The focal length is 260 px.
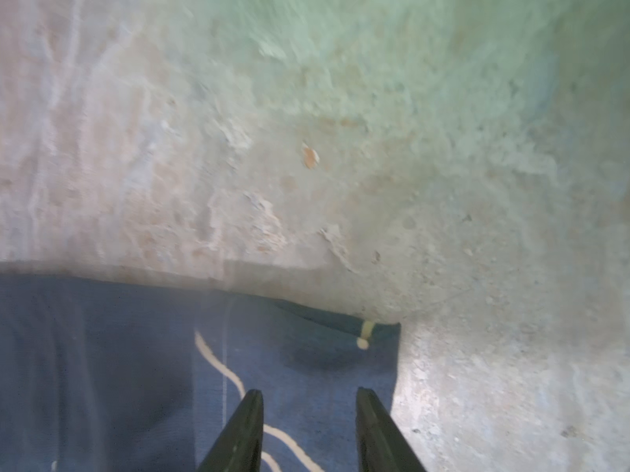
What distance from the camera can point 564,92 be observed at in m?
0.093

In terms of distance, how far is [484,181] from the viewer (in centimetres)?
10.4

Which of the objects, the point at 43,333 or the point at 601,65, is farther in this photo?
the point at 43,333

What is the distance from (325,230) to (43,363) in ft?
0.940

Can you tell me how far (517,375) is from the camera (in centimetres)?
10.6

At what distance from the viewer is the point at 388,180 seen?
116mm

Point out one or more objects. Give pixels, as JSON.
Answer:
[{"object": "pillowcase", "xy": [106, 367]}]

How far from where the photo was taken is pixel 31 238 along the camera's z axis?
8.80 inches

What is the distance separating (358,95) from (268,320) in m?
0.111

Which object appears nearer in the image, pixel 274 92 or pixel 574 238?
pixel 574 238

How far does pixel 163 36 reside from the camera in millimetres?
150

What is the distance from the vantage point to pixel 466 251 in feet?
0.354

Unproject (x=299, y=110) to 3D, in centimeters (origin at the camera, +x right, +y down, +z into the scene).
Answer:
(-0.8, -5.5, 12.7)

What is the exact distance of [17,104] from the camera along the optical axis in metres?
0.210

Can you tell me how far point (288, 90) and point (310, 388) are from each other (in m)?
0.140

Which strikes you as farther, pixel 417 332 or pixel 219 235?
pixel 219 235

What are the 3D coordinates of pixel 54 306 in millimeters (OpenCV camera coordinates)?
(-213, 54, 211)

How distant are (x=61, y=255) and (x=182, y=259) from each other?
0.131 meters
